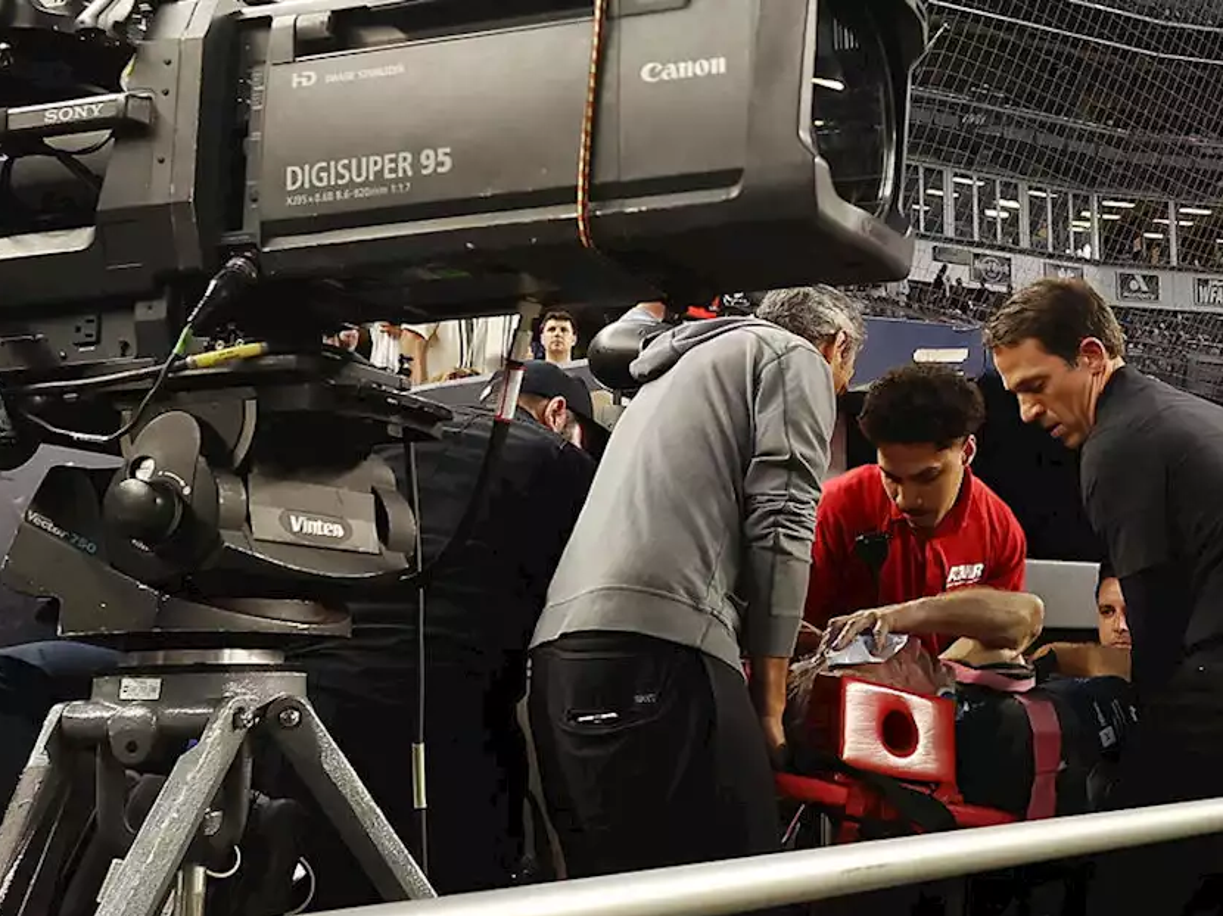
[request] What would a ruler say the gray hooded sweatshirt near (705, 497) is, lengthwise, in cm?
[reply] 60.7 cm
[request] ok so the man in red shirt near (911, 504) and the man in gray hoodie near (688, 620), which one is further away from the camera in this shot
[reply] The man in red shirt
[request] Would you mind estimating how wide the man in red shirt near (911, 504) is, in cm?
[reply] 51.0 cm
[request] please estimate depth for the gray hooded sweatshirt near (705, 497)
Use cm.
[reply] 369.9 cm
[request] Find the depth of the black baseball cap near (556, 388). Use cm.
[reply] 466.0 cm
